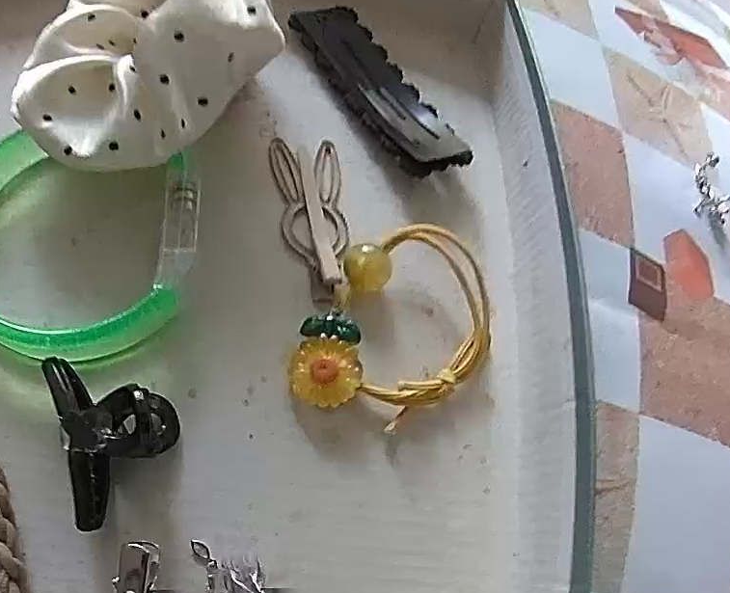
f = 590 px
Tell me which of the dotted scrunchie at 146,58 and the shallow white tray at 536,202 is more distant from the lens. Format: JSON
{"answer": "shallow white tray"}
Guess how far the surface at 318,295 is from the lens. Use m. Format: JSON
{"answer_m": 0.168}
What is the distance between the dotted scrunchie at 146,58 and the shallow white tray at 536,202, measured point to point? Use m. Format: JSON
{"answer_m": 0.120}
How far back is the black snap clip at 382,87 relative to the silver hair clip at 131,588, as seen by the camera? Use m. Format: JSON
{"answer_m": 0.079}
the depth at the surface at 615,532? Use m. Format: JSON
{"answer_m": 0.174}
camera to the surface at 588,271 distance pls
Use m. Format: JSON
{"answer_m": 0.209}
